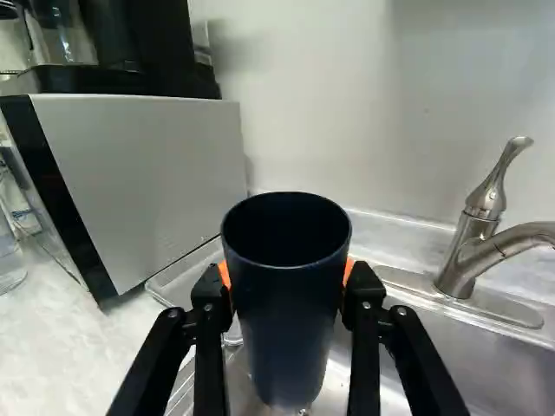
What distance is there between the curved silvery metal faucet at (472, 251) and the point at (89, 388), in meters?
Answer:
0.537 m.
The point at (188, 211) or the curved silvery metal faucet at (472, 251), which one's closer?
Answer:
The curved silvery metal faucet at (472, 251).
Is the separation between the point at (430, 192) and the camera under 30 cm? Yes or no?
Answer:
No.
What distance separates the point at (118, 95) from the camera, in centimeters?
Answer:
28.1 cm.
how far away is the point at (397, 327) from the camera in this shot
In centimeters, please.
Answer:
11.1 cm.
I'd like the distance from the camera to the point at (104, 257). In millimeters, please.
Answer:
306 mm.
